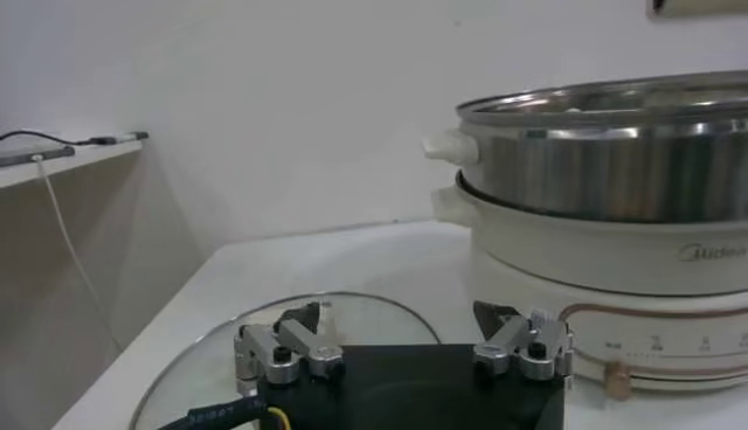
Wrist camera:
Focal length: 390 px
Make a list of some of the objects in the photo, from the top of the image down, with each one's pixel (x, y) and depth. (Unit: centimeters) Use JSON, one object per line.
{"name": "stainless steel steamer pot", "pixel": [667, 148], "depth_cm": 22.6}
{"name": "gray electronic device", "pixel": [9, 154], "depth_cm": 47.7}
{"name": "white wall shelf", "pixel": [11, 175], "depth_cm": 43.4}
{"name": "white electric cooker", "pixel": [617, 212], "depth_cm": 25.0}

